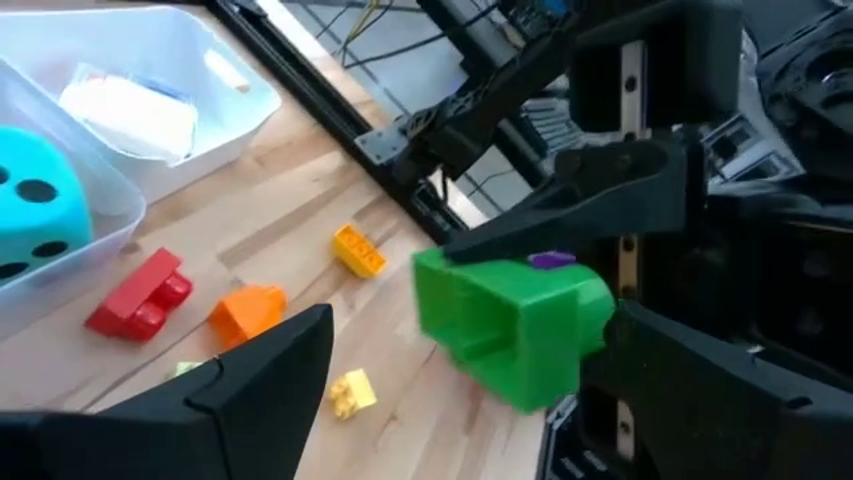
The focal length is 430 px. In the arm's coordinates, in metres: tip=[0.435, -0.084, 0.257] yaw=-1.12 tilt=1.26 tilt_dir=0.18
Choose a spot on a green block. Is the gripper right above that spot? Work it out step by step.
Green block: at (516, 318)
Going straight down, the gripper lands at: (470, 319)
Error right in the image ~ 0.005 m
Error up in the image ~ -0.003 m
Image right, in the arm's axes = (cos(yaw), sin(yaw)) = (cos(-1.12), sin(-1.12)) = (0.436, -0.900)
Image up, in the arm's axes = (-sin(yaw), cos(yaw)) = (0.900, 0.436)
Move = error right * image right + error up * image up = 0.005 * (0.436, -0.900) + (-0.003) * (0.900, 0.436) = (-0.001, -0.006) m
Target = tip + move = (0.435, -0.084) + (-0.001, -0.006) = (0.434, -0.090) m
Distance to move = sqrt((-0.001)**2 + (-0.006)**2) = 0.006 m
Lined up (within 0.02 m)? 0.006 < 0.02, so yes
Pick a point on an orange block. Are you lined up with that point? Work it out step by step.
Orange block: at (247, 312)
Going straight down, the gripper lands at: (470, 319)
Error right in the image ~ -0.003 m
Error up in the image ~ 0.143 m
Image right, in the arm's axes = (cos(yaw), sin(yaw)) = (cos(-1.12), sin(-1.12)) = (0.436, -0.900)
Image up, in the arm's axes = (-sin(yaw), cos(yaw)) = (0.900, 0.436)
Move = error right * image right + error up * image up = -0.003 * (0.436, -0.900) + 0.143 * (0.900, 0.436) = (0.127, 0.065) m
Target = tip + move = (0.435, -0.084) + (0.127, 0.065) = (0.562, -0.019) m
Distance to move = sqrt(0.127**2 + 0.065**2) = 0.143 m
Lined up (within 0.02 m)? 0.143 >= 0.02, so no
